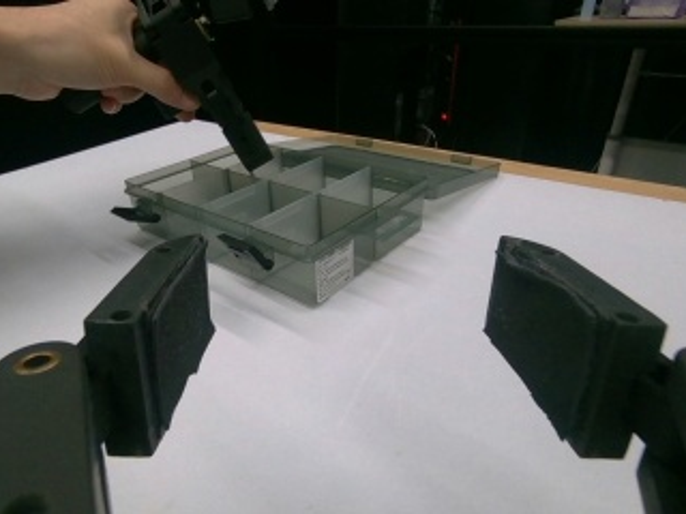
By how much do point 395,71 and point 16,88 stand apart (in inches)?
61.76

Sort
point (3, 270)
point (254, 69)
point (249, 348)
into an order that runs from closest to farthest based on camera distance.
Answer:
point (249, 348) → point (3, 270) → point (254, 69)

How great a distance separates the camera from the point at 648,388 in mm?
72

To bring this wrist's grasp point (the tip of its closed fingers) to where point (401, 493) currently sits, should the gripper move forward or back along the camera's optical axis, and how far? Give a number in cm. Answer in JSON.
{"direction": "forward", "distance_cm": 5.9}

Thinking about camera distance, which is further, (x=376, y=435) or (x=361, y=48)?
(x=361, y=48)

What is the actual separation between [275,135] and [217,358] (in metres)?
0.43

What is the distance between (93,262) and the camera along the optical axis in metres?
0.33

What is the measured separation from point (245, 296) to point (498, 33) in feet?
3.52

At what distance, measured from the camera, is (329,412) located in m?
0.20

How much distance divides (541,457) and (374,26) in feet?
4.12

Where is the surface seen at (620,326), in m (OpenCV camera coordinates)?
(0.041, 0.010, 0.072)

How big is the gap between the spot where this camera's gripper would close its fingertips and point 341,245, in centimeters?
15.4

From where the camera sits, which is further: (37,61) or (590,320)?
(37,61)

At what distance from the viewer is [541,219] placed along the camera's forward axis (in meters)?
0.36

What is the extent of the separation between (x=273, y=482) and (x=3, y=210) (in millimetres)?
403

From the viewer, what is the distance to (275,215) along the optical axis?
28.9 cm

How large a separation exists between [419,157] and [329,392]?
39.8cm

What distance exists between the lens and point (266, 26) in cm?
126.4

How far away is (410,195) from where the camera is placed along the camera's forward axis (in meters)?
0.32

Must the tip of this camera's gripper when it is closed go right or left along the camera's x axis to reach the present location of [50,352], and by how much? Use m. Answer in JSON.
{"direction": "left", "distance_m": 0.044}

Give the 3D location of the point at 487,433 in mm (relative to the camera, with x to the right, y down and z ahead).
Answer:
(59, 72, 194)

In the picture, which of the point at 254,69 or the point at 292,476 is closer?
the point at 292,476

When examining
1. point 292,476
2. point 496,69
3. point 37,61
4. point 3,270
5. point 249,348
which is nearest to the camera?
point 292,476

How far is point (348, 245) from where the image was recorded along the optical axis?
27.3cm

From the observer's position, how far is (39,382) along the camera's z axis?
0.194 feet

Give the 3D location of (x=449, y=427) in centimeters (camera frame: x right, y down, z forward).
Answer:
(4.4, 7.1, 19.8)

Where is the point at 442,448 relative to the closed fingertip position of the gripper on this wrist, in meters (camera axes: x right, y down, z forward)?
(0.038, 0.070, 0.076)
